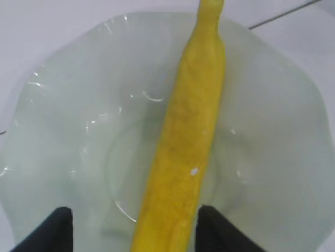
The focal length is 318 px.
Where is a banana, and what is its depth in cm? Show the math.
Pixel: (183, 162)
Edges: (156, 150), (207, 163)
Span in pixels = sqrt((207 - 156)^2 + (163 - 150)^2) = 53 px
Actual span ≈ 3.5 cm
Distance = focal length * actual span / span in pixels = 318 * 3.5 / 53 = 21.0 cm
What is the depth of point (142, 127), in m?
0.257
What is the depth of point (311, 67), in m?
0.257
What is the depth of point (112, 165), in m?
0.253
